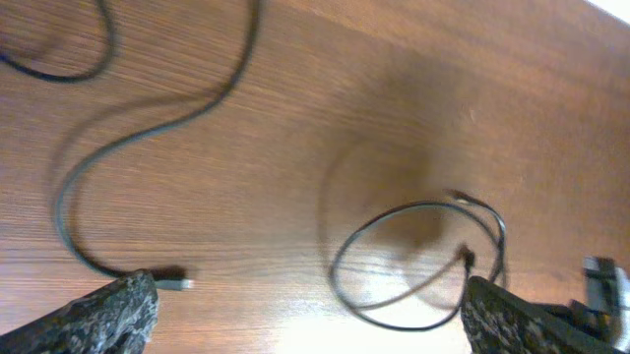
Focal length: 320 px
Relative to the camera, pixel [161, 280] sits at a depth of 30.7 centimetres.
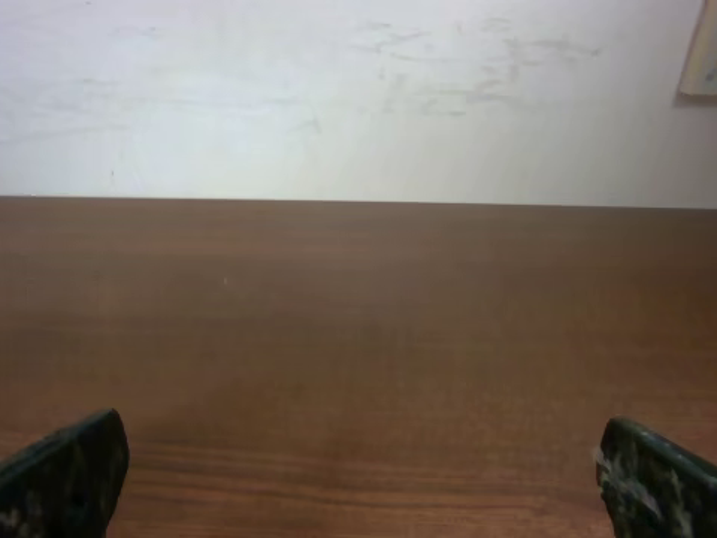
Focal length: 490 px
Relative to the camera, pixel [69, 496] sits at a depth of 7.7 centimetres.
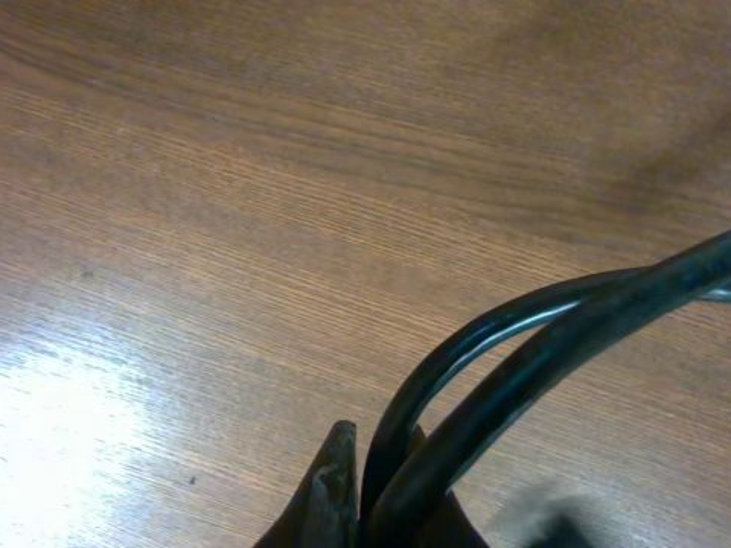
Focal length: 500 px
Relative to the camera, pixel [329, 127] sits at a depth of 25.0 centimetres.
